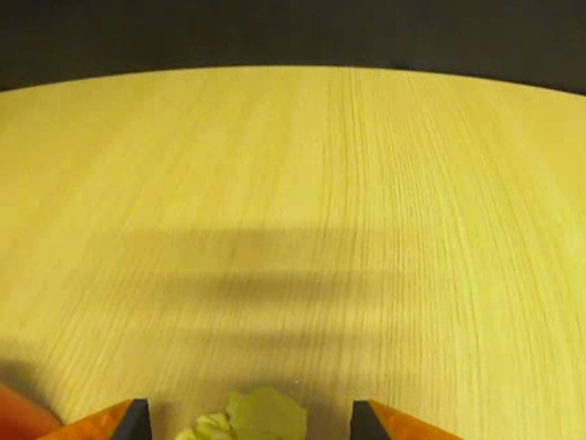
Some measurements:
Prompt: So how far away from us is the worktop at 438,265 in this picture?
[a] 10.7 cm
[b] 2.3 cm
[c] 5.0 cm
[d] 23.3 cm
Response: d

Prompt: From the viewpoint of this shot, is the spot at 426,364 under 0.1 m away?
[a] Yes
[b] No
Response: b

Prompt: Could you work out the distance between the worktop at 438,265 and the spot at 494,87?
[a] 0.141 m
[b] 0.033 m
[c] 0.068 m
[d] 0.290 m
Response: d

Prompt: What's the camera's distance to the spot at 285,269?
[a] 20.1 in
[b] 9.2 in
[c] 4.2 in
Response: b

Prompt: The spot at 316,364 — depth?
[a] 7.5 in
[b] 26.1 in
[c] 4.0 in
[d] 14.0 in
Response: a

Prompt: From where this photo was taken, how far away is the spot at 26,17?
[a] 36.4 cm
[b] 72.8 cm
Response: a

